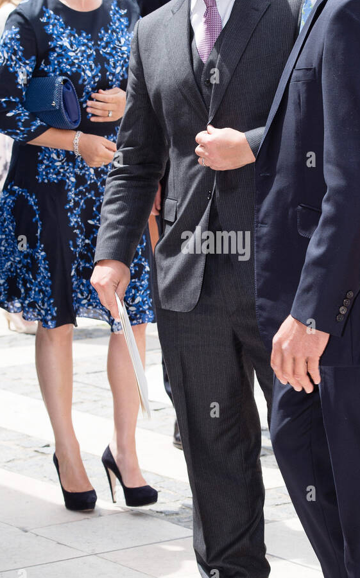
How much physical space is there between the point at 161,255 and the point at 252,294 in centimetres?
36

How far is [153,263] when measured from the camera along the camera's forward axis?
394cm

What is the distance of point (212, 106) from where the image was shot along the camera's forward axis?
3610 millimetres

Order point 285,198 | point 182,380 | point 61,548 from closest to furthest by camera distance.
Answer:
point 285,198 < point 182,380 < point 61,548

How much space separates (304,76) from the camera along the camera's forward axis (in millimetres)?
3149

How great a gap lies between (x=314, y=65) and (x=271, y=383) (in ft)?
3.30

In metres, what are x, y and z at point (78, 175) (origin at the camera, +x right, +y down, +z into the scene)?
(-0.39, -0.43, 4.96)

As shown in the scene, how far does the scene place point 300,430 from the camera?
11.3 ft

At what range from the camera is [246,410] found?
383 centimetres

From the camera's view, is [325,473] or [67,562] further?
[67,562]

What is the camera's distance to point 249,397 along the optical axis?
12.6ft

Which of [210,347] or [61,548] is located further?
[61,548]

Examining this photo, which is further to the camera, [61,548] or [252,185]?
[61,548]

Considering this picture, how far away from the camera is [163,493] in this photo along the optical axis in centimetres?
515

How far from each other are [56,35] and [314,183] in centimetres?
199

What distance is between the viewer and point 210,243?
143 inches

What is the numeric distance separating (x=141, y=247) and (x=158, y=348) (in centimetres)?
238

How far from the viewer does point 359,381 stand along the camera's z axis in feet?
10.3

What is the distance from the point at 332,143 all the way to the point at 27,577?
2014 millimetres

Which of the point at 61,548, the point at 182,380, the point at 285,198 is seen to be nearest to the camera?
the point at 285,198

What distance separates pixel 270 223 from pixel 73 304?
180 centimetres

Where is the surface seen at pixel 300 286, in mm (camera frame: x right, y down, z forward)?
(284, -7, 3042)

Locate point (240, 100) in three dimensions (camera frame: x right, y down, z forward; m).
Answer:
(0.17, -0.53, 3.61)
